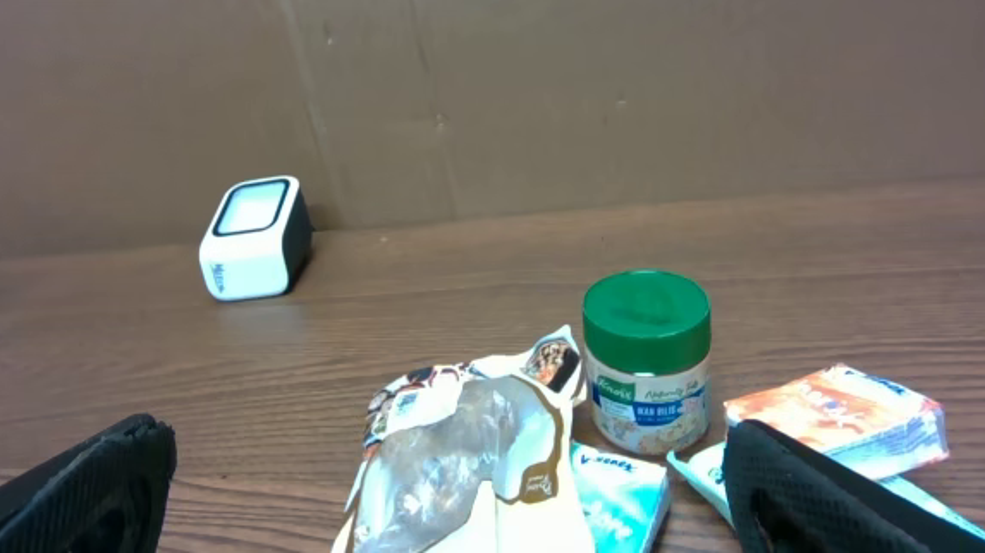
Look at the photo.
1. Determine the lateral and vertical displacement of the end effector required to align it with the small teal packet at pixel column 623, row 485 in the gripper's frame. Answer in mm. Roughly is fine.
right by 77, then down by 143
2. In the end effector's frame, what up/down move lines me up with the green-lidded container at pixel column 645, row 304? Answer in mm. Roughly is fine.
down by 81
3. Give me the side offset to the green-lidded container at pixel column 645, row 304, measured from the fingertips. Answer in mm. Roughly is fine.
right by 97
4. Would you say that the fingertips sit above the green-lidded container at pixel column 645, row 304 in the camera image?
no
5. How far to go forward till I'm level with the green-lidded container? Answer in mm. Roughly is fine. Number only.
183
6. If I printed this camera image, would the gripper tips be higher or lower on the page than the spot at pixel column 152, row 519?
higher
